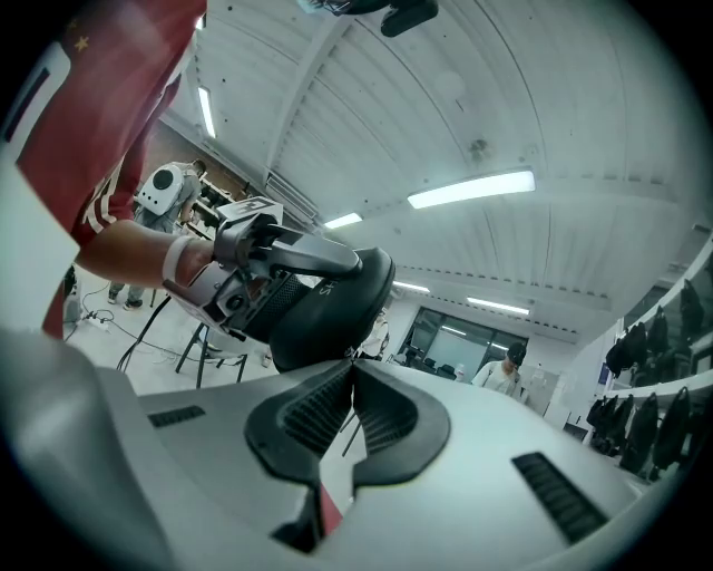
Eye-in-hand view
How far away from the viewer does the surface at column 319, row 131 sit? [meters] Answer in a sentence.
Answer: That's 1.72 m.
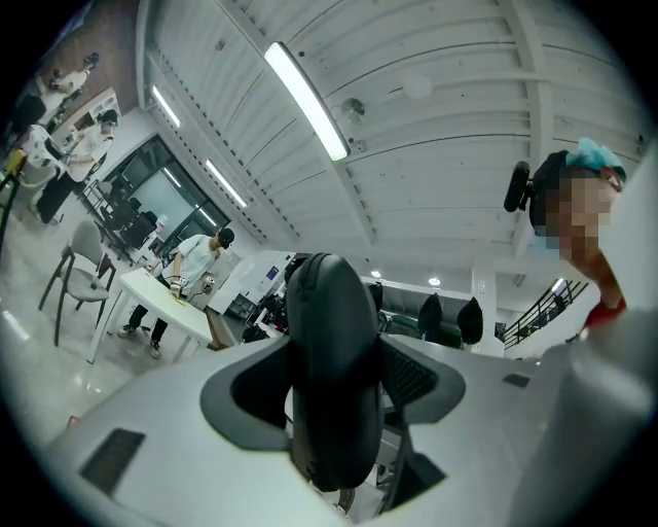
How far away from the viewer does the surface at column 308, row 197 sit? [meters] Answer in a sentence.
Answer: That's 2.40 m.
